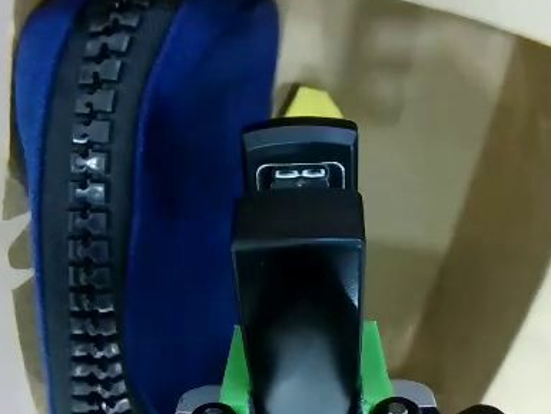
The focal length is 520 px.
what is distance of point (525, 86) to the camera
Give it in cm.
19.2 centimetres
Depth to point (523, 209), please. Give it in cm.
18.3 centimetres
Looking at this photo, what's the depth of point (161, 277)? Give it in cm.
16.0 centimetres
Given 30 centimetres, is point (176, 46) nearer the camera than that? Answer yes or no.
yes
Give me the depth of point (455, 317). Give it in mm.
229 millimetres
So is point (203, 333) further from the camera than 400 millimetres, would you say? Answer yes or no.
no
